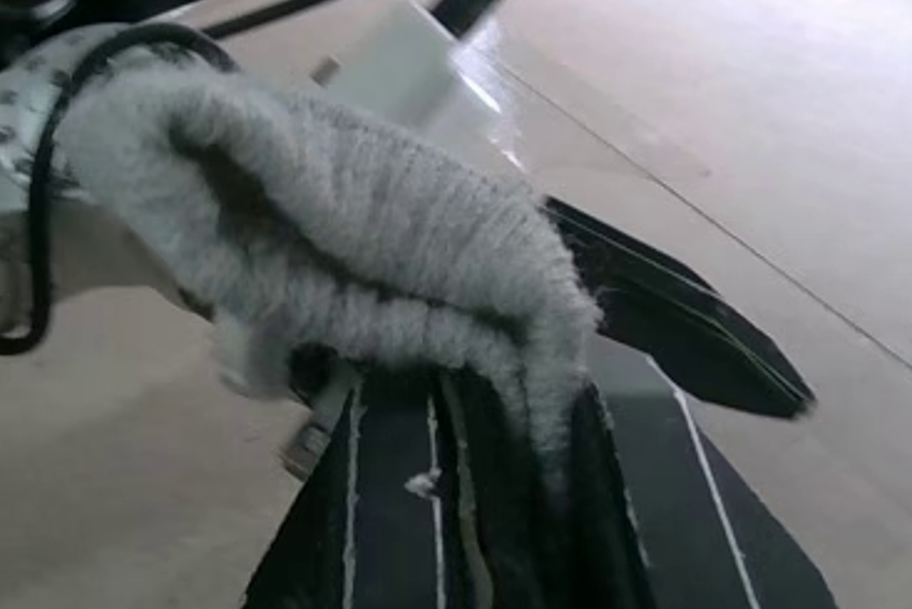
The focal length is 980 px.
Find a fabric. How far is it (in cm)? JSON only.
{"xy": [299, 215], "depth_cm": 8.0}
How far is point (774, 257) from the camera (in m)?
0.310
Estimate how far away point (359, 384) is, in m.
0.075
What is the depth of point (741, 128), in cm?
36.9
